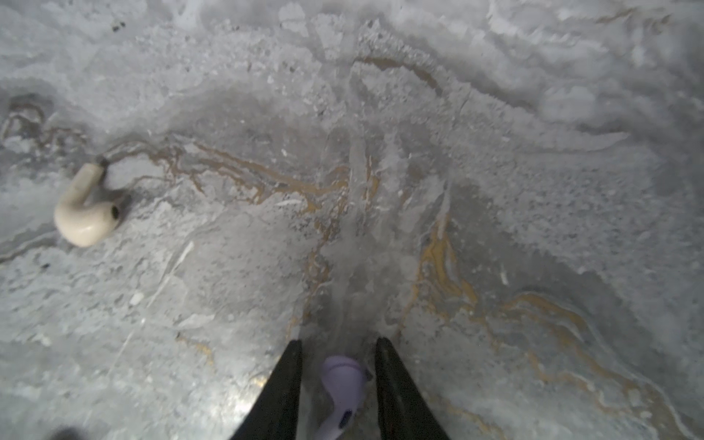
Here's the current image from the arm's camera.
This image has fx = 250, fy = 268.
> If the end effector wanted to touch the cream earbud near column 84, row 223, how should it shift along each of its own axes? In centimeters, please.
9.6 cm to the left, 4.4 cm up, 1.7 cm forward
> I need the distance between the fingertips and the lilac earbud near column 345, row 376. In centimeters, please.
roughly 0.7 cm
